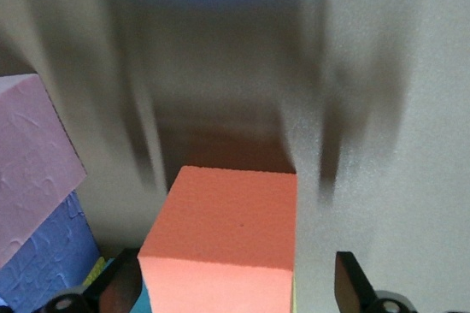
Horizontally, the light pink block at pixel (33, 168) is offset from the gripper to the left.
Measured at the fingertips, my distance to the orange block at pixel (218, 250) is 0.048 m.
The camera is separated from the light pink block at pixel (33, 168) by 0.153 m.
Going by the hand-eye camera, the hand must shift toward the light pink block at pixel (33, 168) up.
